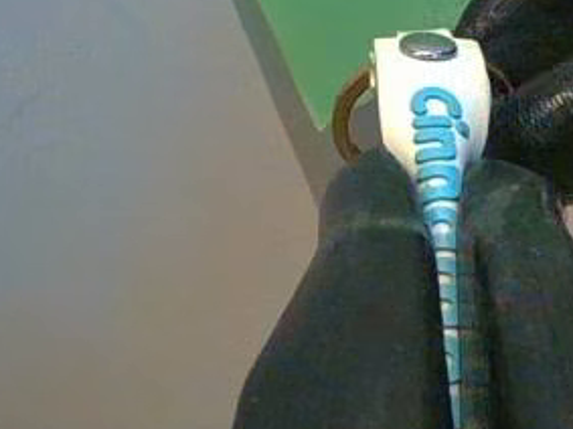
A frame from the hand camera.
Okay, the spot at (407, 197) versus the spot at (138, 49): which one's closer to the camera?
Answer: The closer one is the spot at (407, 197).
Locate a white-blue key tag with one point.
Answer: (432, 106)
I want to know how far the spot at (418, 347) is from the camera. (Unit: centimeters)
Answer: Estimated at 6.4cm.
